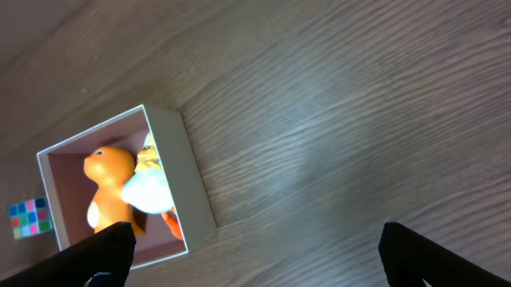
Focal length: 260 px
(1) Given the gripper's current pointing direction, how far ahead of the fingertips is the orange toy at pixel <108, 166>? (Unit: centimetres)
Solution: Looks like 25 centimetres.
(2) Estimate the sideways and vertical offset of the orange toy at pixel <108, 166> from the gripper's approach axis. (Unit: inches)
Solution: It's 8 inches left and 5 inches down.
